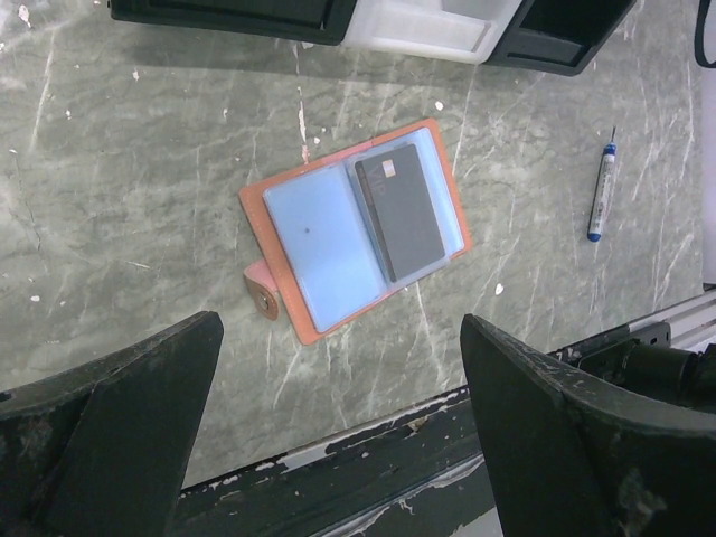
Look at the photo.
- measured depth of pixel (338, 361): 295 millimetres
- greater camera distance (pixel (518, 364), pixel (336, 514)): pixel (336, 514)
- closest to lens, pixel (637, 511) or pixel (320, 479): pixel (637, 511)
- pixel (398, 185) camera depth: 303 millimetres
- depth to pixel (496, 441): 112 millimetres
